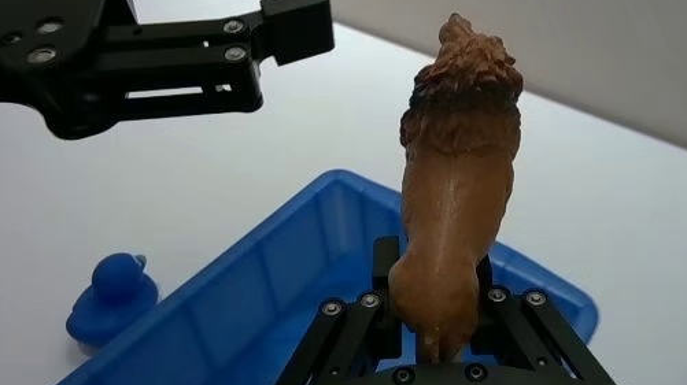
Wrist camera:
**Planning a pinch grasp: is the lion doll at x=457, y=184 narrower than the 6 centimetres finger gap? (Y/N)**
Y

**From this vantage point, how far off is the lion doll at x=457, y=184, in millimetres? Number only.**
149

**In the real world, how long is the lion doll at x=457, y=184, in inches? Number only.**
4

